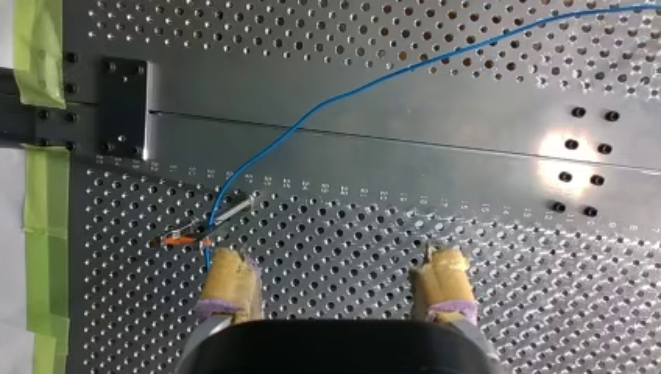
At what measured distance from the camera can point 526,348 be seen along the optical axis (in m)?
0.482

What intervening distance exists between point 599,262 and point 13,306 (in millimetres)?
633

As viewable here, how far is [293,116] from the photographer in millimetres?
466

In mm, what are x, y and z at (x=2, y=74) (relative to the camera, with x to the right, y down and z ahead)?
(-346, -132, 492)

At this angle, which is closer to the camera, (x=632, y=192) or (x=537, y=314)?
(x=632, y=192)

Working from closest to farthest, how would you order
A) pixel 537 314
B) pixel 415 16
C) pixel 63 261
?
pixel 415 16, pixel 537 314, pixel 63 261

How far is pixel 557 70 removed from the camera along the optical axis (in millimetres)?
436

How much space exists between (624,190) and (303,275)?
12.71 inches

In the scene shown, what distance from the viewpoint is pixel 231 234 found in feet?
1.622

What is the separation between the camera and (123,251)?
0.512 meters

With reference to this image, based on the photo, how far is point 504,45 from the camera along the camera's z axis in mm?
434

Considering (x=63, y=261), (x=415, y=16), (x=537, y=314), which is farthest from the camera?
(x=63, y=261)

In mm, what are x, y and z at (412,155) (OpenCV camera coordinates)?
(78, -44, 460)

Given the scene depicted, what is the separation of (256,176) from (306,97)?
0.095 meters

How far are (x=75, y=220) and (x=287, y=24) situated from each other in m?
0.308

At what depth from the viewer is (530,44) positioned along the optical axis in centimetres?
43.1

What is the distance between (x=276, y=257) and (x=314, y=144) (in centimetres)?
12.6

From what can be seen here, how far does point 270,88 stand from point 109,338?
1.095 ft

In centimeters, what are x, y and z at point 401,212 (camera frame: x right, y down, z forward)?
(6.9, 1.3, 47.1)

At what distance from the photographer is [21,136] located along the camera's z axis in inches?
19.88

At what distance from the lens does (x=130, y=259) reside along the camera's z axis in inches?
20.17

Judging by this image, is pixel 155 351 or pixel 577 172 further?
pixel 155 351
